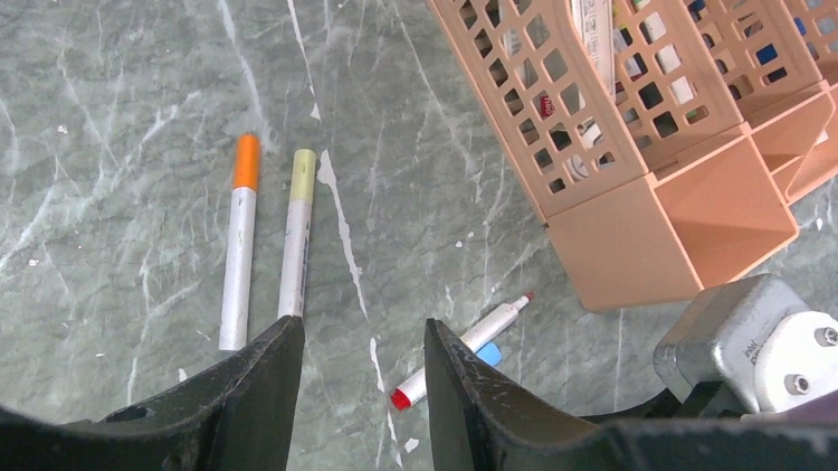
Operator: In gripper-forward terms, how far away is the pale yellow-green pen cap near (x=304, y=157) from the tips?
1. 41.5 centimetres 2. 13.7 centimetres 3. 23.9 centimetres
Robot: 2.
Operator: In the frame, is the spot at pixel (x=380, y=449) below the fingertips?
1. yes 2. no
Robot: 1.
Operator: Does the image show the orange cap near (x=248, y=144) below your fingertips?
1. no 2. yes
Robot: 1.
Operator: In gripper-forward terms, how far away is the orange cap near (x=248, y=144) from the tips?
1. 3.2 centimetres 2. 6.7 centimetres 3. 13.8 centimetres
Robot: 3.
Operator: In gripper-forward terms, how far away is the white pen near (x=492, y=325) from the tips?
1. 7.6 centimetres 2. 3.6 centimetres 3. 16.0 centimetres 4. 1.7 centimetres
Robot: 1.
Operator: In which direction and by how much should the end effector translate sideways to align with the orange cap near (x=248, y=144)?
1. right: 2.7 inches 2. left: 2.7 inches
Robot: 2.
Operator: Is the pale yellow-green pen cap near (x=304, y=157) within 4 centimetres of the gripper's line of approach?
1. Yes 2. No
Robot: 2.
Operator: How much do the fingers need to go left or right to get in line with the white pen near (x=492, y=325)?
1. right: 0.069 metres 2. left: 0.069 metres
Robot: 1.
